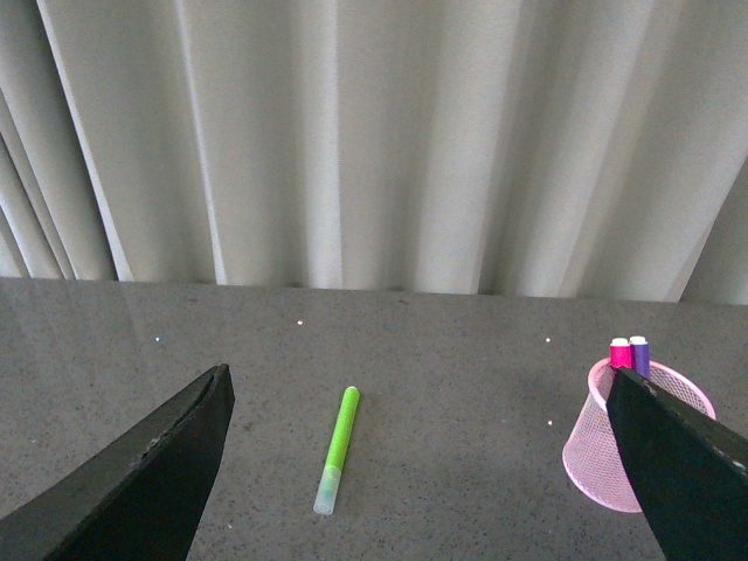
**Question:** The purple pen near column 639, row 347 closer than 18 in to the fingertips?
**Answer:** Yes

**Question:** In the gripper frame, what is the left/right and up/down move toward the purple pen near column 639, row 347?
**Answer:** Right by 7.9 in and down by 6.1 in

